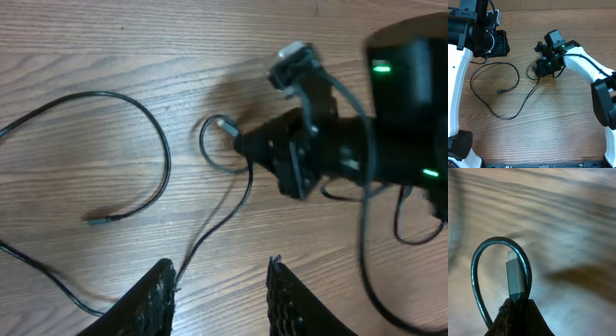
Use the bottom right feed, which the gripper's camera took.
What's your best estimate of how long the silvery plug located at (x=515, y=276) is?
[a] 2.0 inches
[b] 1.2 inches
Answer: b
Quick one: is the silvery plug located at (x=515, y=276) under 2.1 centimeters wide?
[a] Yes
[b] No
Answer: a
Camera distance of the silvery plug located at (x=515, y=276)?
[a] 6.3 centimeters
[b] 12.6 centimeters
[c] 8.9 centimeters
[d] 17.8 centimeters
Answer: c
